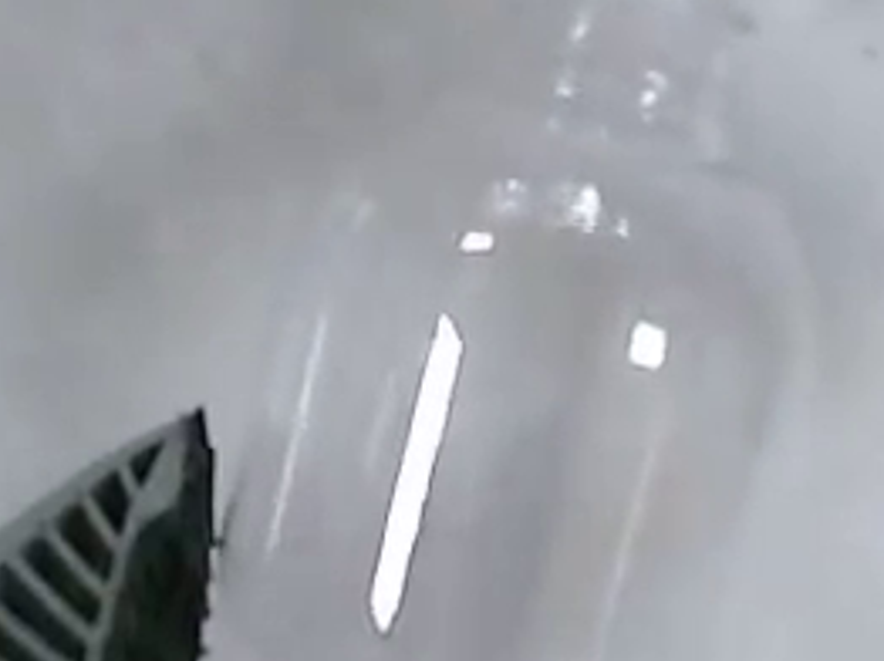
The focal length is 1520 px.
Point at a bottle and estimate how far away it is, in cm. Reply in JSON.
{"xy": [501, 450], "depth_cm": 14.4}
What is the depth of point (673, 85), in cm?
13.6
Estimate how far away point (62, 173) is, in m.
0.141
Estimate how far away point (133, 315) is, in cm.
14.3
